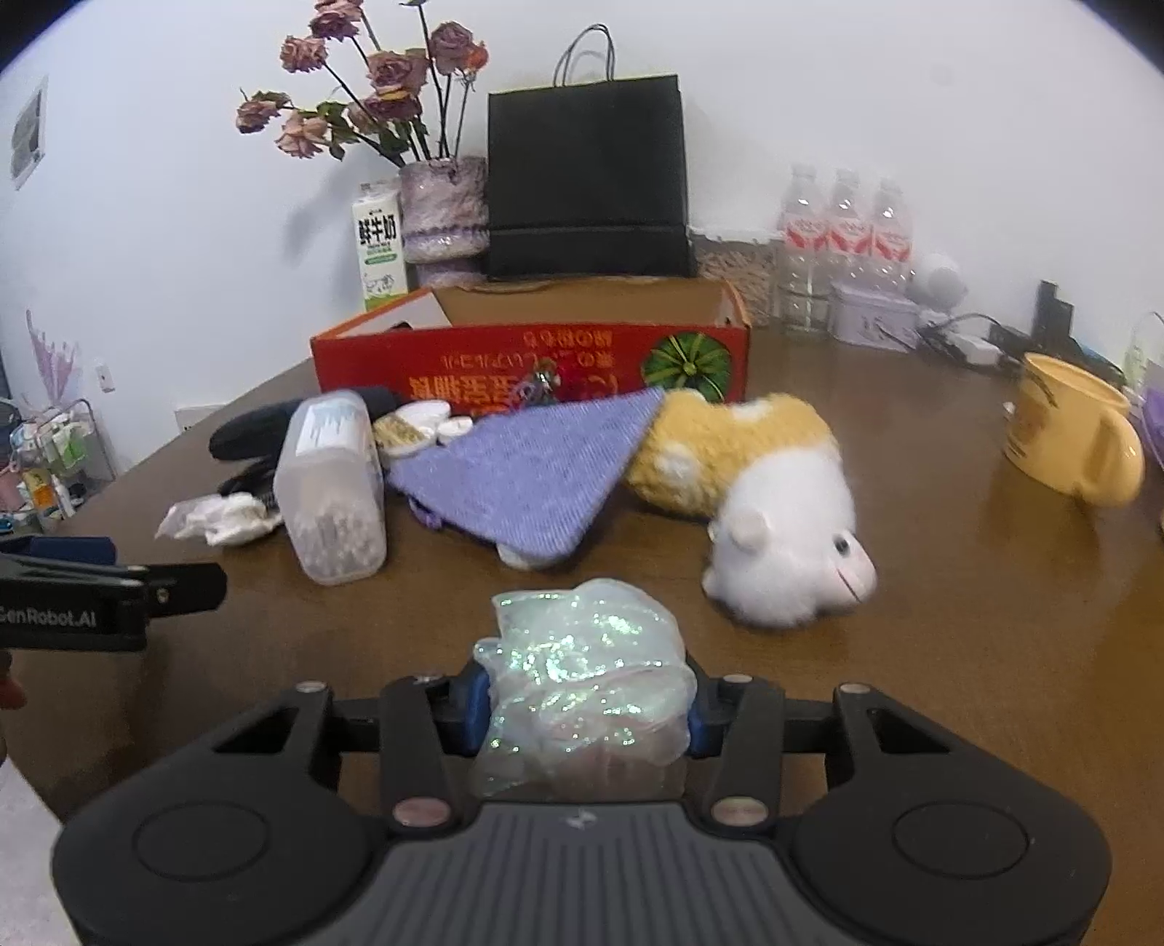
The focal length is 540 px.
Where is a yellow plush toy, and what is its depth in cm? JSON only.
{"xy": [697, 448], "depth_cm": 23.5}
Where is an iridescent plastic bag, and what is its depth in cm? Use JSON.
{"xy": [591, 691], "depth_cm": 10.2}
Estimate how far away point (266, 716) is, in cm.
7.3
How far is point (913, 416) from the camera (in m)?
0.379
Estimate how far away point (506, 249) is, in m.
0.636
